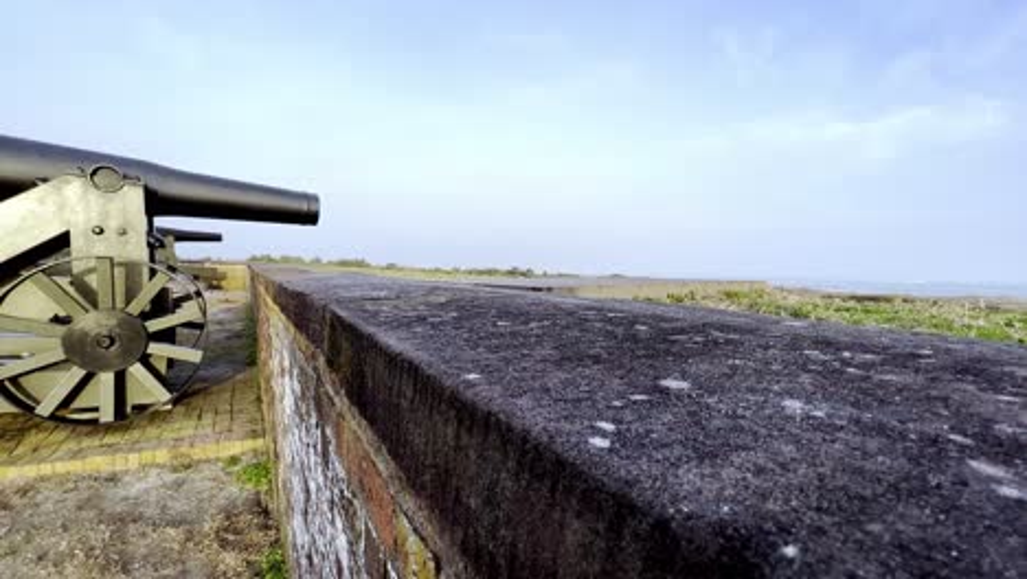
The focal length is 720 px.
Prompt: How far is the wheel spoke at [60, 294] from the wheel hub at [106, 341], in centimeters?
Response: Roughly 41.5 centimeters

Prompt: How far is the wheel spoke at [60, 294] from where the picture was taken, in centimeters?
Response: Roughly 479.5 centimeters

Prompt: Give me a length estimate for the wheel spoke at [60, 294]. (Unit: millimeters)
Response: Roughly 423 millimeters

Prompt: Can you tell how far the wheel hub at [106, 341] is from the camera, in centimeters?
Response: Roughly 494.5 centimeters

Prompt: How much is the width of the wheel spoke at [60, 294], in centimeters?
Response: Roughly 11.8 centimeters

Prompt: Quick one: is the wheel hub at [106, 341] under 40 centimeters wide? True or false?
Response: False

